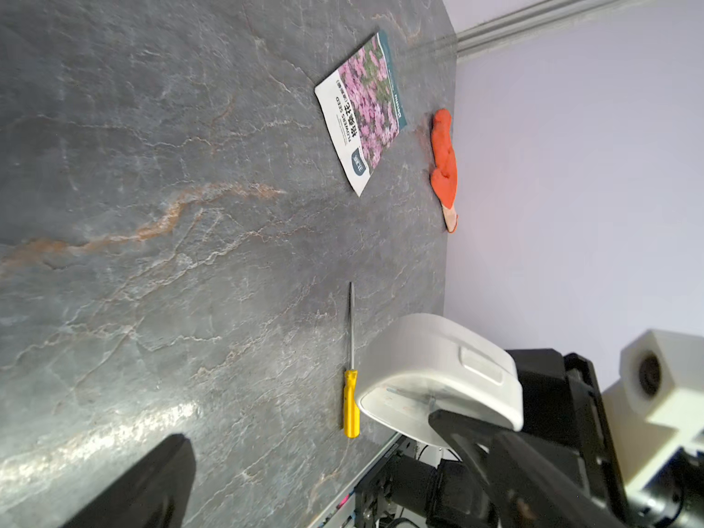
my fingertips and the alarm seen at (431, 365): how far apart?
A: 70 mm
B: 142 mm
=> A
